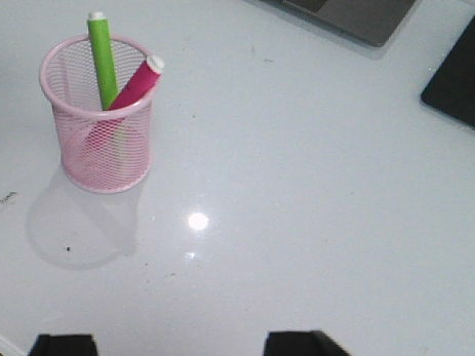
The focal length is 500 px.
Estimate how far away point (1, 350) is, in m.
0.37
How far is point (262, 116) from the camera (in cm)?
50.3
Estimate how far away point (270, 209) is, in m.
0.45
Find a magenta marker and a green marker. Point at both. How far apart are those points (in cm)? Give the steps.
Magenta marker: at (144, 79), depth: about 36.8 cm
Green marker: at (97, 23), depth: about 37.7 cm
Difference across the image: about 5.6 cm
Depth difference = 37.7 - 36.8 = 0.9 cm
Distance = sqrt(difference across the image^2 + depth difference^2) = sqrt(5.6^2 + 0.9^2) = 5.7 cm
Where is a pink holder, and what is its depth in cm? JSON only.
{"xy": [105, 144], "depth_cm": 38.7}
